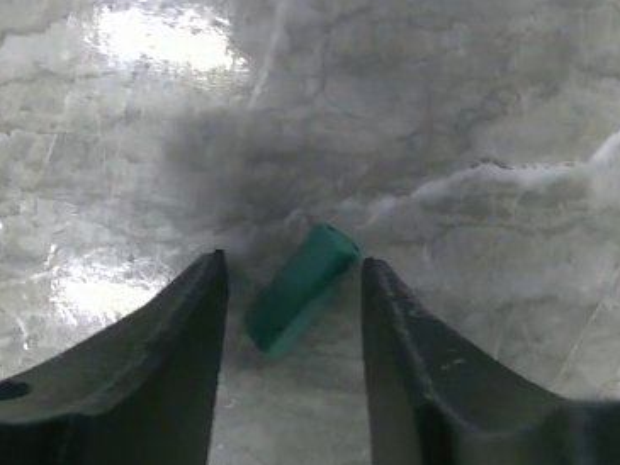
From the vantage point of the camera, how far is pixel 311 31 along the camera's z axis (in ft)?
0.456

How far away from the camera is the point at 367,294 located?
0.428 ft

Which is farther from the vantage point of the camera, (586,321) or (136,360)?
(586,321)

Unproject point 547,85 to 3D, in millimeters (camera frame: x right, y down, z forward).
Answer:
(52, -32, 143)

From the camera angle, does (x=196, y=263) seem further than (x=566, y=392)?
No

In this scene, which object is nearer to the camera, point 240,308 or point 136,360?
point 136,360

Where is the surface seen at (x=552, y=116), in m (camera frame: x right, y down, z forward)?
(0.054, -0.026, 0.145)

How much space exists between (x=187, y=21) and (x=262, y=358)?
7.9 centimetres

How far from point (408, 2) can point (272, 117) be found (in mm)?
38

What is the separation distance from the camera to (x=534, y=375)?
0.163 m

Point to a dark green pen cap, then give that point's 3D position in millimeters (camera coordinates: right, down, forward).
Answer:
(299, 287), at (-2, 12, 149)

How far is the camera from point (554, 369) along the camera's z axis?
16.3cm

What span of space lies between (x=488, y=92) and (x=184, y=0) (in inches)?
2.68

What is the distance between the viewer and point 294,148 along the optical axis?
0.146 meters

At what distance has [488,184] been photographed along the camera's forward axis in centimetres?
14.9

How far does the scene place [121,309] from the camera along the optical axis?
15.6 centimetres

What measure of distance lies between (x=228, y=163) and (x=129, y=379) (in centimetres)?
7.3

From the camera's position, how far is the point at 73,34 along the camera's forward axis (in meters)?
0.138
